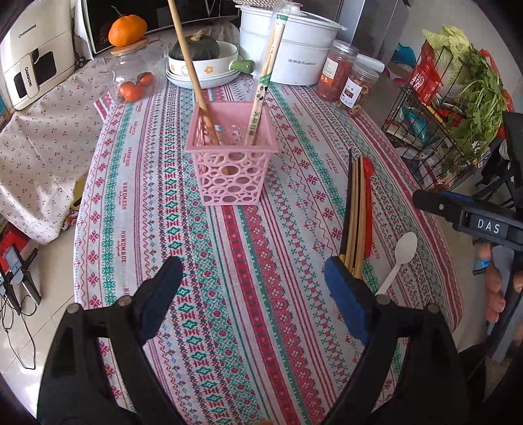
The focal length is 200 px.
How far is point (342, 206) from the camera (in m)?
0.262
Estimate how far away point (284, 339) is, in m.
0.173
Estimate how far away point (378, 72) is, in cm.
42.0
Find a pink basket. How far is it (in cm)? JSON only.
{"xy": [237, 186], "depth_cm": 21.1}
